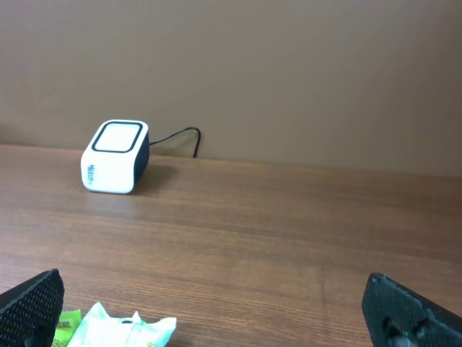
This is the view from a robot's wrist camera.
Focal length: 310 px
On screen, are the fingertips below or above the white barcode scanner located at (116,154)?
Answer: below
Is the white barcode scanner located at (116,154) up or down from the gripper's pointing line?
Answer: down
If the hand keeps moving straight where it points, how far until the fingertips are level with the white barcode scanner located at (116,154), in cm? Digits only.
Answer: 38.6
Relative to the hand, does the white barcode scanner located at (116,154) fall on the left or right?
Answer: left
